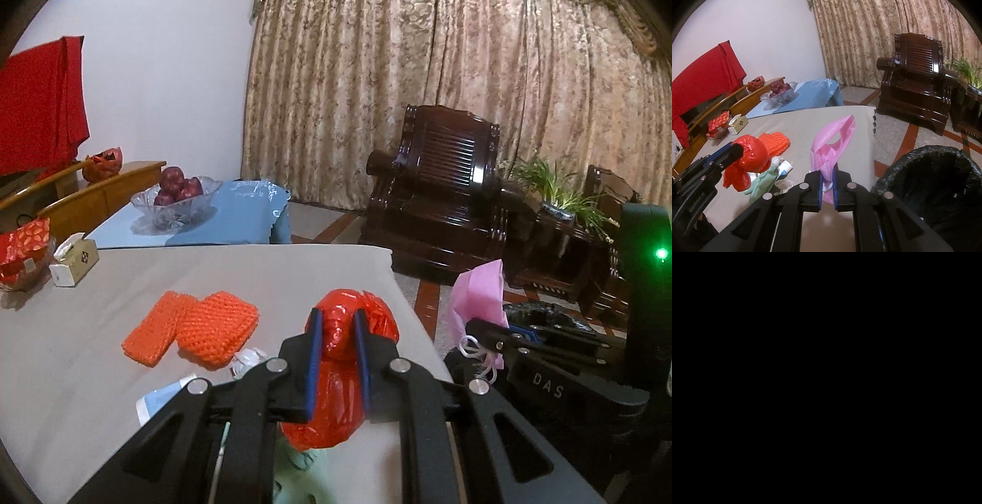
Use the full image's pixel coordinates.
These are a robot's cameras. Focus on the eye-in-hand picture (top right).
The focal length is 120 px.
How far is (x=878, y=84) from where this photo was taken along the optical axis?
1.854m

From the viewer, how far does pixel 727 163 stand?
9.5 cm

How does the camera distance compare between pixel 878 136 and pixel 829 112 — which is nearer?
pixel 829 112

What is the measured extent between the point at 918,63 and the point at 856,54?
1.122 m

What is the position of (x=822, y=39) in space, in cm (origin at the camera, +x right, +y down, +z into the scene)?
(-10.8, -195.1, 195.7)

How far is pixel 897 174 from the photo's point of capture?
0.189m

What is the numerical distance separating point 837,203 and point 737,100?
1.518 meters

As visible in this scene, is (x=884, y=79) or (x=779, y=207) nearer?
(x=779, y=207)

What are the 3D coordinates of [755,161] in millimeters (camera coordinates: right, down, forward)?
(-86, 35, 120)

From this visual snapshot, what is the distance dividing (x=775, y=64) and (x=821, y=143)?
2015 millimetres

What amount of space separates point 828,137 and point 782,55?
6.908 feet

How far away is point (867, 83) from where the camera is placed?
6.561ft

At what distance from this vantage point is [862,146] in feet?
1.009

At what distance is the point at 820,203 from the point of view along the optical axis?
0.224ft

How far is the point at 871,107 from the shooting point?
47.5 cm

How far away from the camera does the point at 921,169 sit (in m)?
0.207

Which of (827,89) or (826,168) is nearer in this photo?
(826,168)
